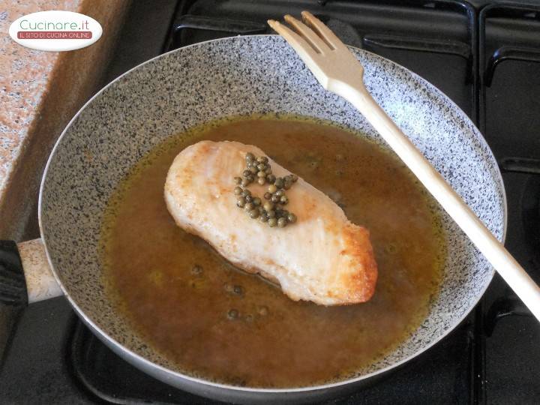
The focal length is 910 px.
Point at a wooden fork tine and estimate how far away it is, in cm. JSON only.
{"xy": [295, 42], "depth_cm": 59.0}
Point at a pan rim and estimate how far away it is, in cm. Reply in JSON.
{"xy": [259, 390], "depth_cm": 47.8}
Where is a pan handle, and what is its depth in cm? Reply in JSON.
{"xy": [37, 271], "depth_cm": 51.0}
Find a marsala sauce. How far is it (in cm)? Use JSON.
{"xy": [261, 305], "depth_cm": 55.4}
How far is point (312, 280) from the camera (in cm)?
53.9
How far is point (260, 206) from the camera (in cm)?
54.9
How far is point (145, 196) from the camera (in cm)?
60.6
